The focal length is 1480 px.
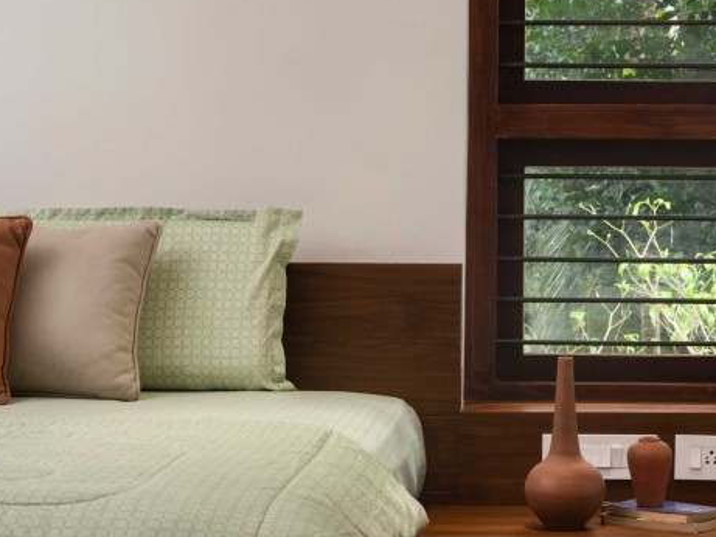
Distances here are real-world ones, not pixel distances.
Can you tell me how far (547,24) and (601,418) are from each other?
0.86m

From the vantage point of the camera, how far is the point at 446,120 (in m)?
3.13

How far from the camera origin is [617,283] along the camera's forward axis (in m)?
3.22

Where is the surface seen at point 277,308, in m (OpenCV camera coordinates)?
(-0.16, 0.08, 3.03)

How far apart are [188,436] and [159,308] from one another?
73 centimetres

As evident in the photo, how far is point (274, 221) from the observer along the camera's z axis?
306 cm

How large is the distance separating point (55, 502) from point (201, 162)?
1460 mm

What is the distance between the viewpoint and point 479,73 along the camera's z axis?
323 centimetres

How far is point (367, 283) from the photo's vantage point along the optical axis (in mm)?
3114

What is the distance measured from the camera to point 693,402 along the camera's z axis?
10.4ft

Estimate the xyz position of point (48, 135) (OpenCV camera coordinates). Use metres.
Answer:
(-0.66, -0.29, 3.25)

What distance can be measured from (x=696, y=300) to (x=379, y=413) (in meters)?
0.80

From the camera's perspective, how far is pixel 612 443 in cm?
302

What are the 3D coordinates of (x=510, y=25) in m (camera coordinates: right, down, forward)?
(0.34, -0.54, 3.25)

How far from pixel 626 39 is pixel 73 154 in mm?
1228

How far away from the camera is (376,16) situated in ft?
10.3

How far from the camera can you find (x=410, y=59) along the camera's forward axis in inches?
124

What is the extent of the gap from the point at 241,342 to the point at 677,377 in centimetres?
97
